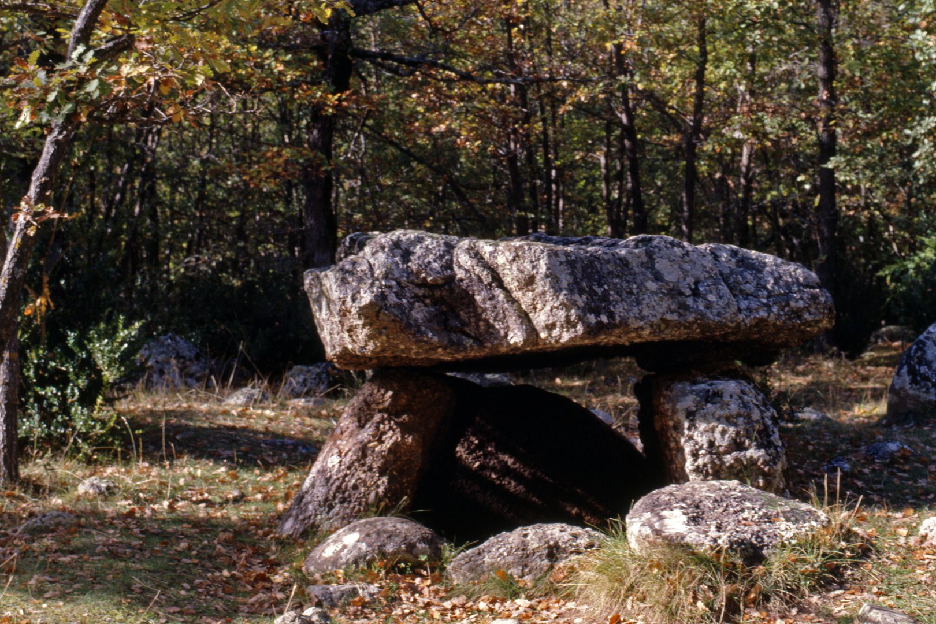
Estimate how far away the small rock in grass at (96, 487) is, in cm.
652.7
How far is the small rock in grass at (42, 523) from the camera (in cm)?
571.5
